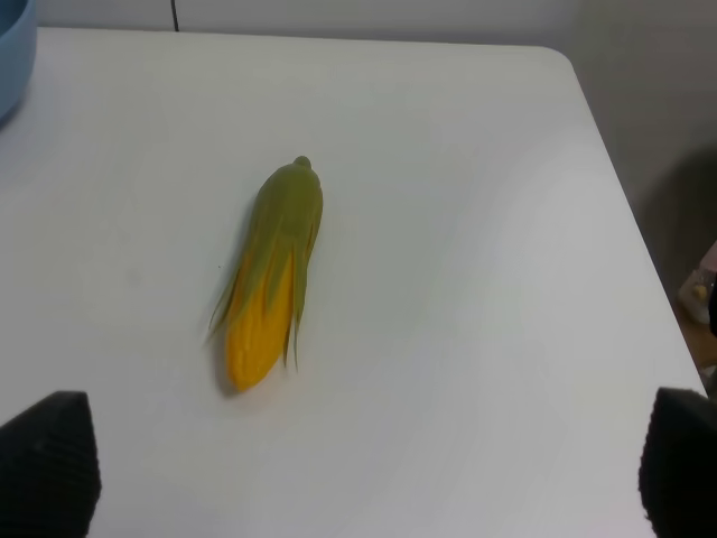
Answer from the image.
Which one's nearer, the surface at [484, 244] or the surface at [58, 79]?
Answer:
surface at [484, 244]
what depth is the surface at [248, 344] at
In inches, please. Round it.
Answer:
15
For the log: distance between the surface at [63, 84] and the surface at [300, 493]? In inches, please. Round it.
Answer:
17
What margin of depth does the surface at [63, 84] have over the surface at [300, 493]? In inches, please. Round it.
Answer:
9
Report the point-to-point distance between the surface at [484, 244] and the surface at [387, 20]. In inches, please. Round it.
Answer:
11
